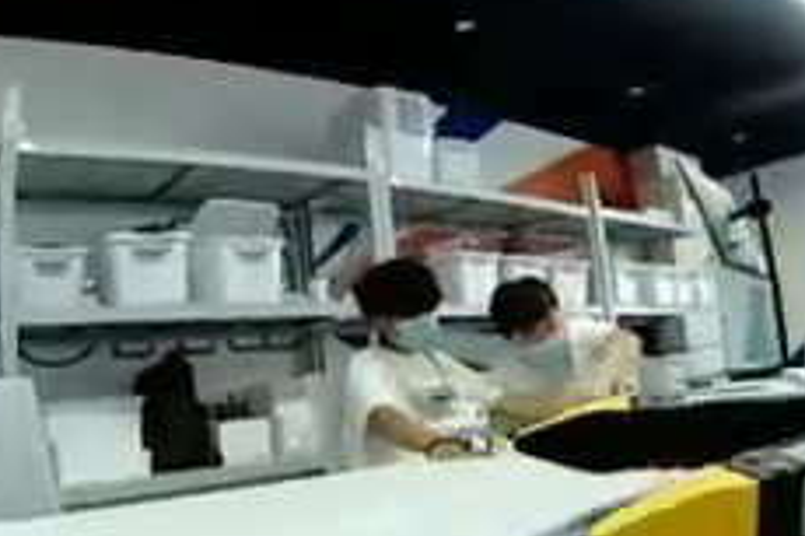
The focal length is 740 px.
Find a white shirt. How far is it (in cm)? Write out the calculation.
Pixel: (446, 394)
Opposite edges: (348, 404), (491, 404)
Size in the image = 491 - 348 = 143 px
True size ≈ 37.9 cm
Distance from the camera = focal length · true size / size in the image = 740 · 37.9 / 143 = 196.1 cm
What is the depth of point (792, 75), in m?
4.106
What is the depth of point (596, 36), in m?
3.588
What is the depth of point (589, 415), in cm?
28.5
